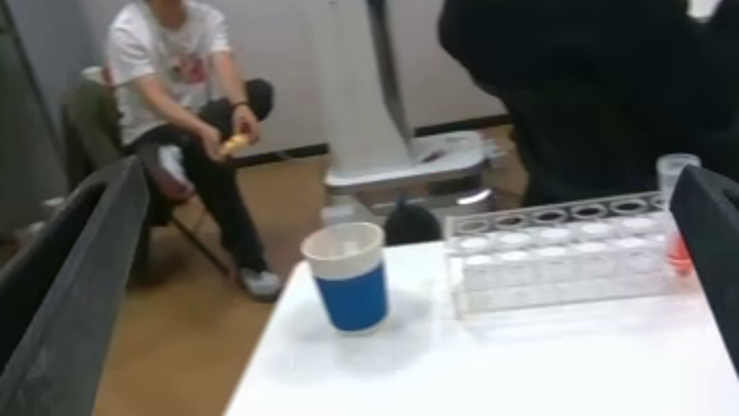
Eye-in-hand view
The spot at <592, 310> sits 61.4 cm from the camera.
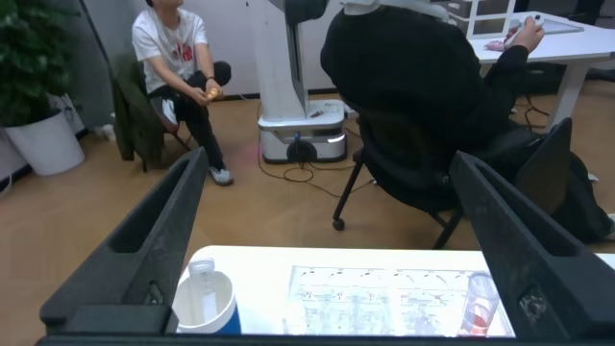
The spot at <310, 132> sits 198.9 cm from the camera.
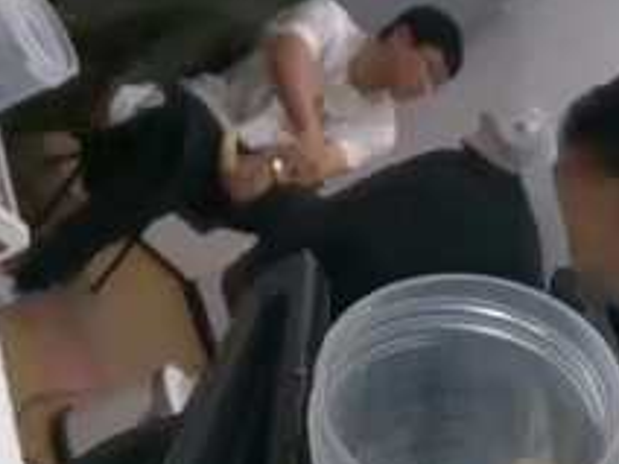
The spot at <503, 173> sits 80.4 cm from the camera.
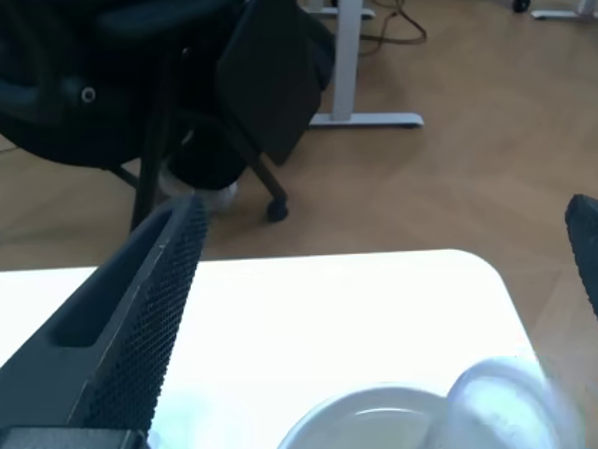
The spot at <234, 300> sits 26.8 cm from the camera.
